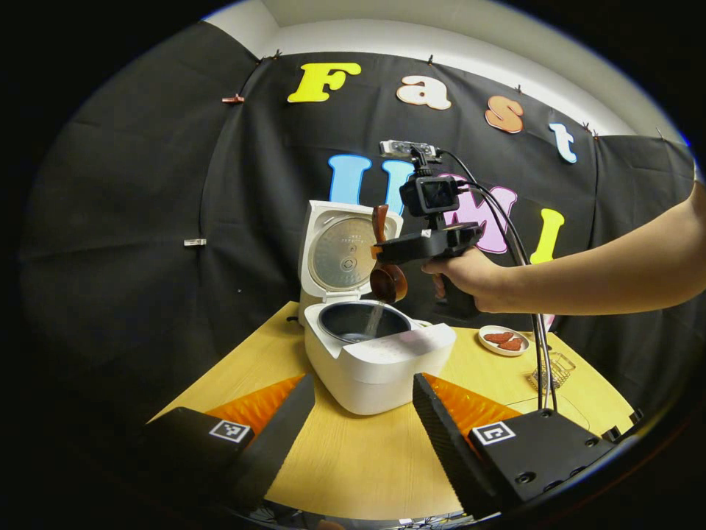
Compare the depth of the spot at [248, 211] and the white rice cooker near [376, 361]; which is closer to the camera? The white rice cooker near [376, 361]
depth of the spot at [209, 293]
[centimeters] Roughly 88.6 cm
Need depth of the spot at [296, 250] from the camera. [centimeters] Roughly 89.4 cm
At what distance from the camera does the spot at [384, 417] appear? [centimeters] Roughly 35.3 cm
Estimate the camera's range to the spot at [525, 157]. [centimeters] Roughly 71.5 cm
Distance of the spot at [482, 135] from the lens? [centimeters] Roughly 73.2 cm
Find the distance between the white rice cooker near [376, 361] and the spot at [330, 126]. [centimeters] Roughly 92.2 cm
